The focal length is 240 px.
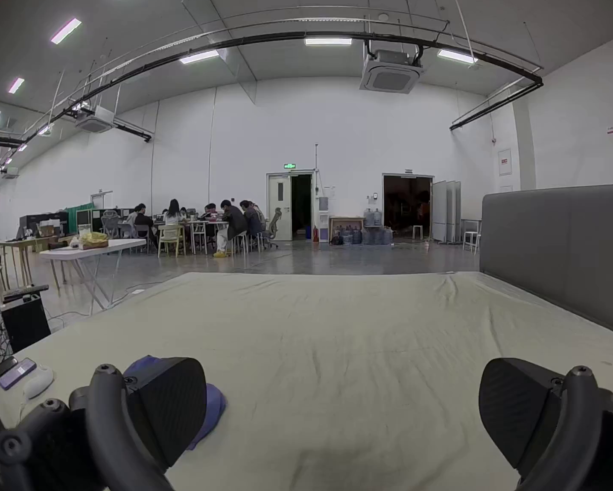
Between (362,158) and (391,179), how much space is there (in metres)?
1.17

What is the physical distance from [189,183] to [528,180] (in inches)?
429.16

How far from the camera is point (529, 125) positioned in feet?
15.94

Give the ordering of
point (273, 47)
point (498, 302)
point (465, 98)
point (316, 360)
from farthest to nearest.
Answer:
1. point (465, 98)
2. point (273, 47)
3. point (498, 302)
4. point (316, 360)

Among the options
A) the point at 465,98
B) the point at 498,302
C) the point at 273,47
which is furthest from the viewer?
the point at 465,98

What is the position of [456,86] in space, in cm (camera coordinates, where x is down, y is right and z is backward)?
(-544.8, 492.4, -599.3)

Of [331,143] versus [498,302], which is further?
[331,143]

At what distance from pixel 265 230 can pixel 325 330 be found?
5300 millimetres

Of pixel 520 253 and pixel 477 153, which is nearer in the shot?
pixel 520 253

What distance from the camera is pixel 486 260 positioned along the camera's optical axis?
1.25 meters

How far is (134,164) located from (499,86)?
43.519ft

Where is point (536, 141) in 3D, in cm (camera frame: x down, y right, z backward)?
(-329.4, 706.2, -474.8)

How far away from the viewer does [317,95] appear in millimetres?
6681

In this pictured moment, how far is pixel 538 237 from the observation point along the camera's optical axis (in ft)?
2.57

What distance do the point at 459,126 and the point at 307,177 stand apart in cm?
513.0

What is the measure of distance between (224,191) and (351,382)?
25.030ft

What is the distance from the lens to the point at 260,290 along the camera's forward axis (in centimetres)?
119.3

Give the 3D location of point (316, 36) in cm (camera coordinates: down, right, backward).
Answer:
(-331.1, 4.0, -293.7)

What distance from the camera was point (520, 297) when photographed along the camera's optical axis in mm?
798

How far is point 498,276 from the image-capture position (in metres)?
1.11

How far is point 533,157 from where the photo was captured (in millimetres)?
5012

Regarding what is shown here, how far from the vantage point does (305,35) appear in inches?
114.97

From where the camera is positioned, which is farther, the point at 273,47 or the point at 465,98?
the point at 465,98
